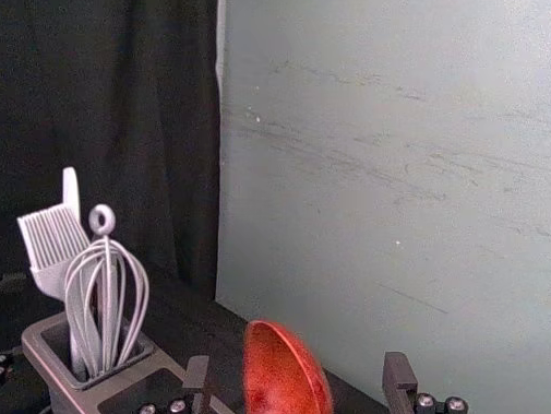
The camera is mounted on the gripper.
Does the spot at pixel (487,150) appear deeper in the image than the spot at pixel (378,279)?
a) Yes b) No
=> b
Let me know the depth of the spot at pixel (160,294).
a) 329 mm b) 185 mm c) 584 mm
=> c
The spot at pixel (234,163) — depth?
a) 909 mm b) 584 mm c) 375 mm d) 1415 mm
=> a
